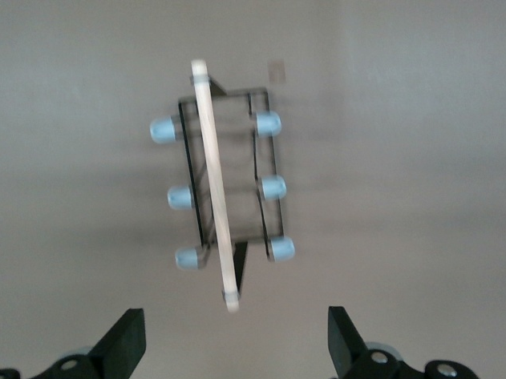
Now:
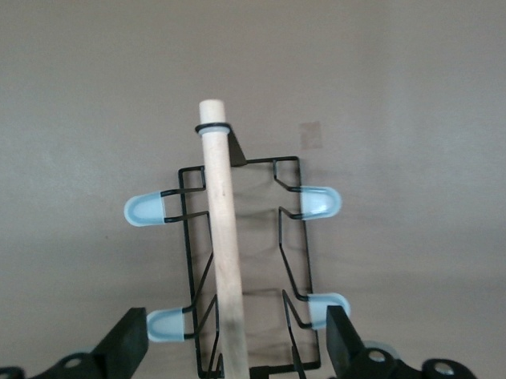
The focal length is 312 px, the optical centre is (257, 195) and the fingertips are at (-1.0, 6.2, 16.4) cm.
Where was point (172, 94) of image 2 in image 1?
[169, 38]
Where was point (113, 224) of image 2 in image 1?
[133, 143]
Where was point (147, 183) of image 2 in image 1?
[156, 110]
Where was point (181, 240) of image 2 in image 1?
[184, 154]
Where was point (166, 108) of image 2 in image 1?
[165, 50]
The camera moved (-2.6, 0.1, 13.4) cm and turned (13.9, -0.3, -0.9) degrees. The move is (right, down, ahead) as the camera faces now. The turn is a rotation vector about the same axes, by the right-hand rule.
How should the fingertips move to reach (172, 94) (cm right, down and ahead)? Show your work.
Same point in image 1: (169, 38)
Lens distortion: small
Corrected for the turn = (169, 38) rotated by (-13.9, 0.3, 0.9) degrees = (180, 123)
Parallax in y = 123 − 94 = 29 px
Pixels from centre = 123 − 195 = -72 px
Depth = (focal length × move down − pixels from centre × move ahead) ÷ parallax = (312 × 0.1 − (-72) × 13.4) ÷ 29 = (31.2 − (-964.8)) ÷ 29 = 996 ÷ 29 = 34.3 cm
Right of the camera ≈ -9.5 cm
Down from the camera ≈ -11.3 cm
From the fingertips = (right, down, depth) − fingertips = (-9.5, -11.3, 34.3) − (-1.0, 6.2, 16.4) = (-8.5, -17.5, 17.9) cm
Would closing now pinch that exact spot? no
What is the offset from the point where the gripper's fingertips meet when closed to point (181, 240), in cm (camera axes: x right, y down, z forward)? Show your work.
Same point in image 1: (184, 154)
Lens distortion: small, but the point shifts too little to triangulate reliably
Depth ≈ 34.5 cm
Right of the camera = (x − centre x) × depth ÷ focal length = (181 − 257) × 34.5 ÷ 312 = -8.4 cm
Down from the camera = (y − centre y) × depth ÷ focal length = (240 − 195) × 34.5 ÷ 312 = 5.0 cm
From the fingertips = (right, down, depth) − fingertips = (-8.4, 5.0, 34.5) − (-1.0, 6.2, 16.4) = (-7.4, -1.2, 18.1) cm
Would closing now pinch that exact spot? no
